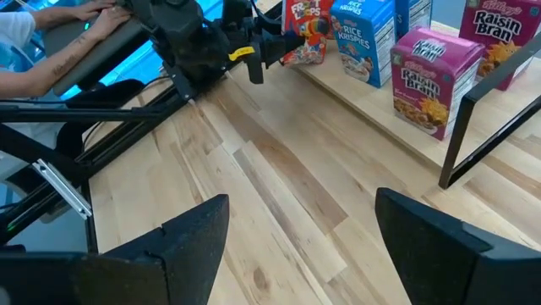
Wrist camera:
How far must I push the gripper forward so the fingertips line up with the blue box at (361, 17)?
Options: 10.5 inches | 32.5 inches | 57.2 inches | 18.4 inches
10.5 inches
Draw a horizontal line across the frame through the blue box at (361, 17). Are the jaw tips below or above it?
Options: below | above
below
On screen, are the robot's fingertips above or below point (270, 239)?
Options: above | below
above
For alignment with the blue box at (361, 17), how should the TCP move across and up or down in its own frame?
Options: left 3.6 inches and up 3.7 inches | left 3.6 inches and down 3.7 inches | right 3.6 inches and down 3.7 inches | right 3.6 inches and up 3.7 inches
right 3.6 inches and up 3.7 inches
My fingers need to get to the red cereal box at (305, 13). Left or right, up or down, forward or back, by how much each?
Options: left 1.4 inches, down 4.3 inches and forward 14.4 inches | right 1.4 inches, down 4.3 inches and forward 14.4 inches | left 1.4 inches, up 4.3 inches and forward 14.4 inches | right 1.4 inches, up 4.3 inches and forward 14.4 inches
right 1.4 inches, up 4.3 inches and forward 14.4 inches
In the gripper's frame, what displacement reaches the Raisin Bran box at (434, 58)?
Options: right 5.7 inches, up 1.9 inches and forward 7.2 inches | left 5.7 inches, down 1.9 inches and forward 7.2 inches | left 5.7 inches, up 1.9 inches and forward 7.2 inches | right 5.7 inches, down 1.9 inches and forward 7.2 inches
right 5.7 inches, up 1.9 inches and forward 7.2 inches
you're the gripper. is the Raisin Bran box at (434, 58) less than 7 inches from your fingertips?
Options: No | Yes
No
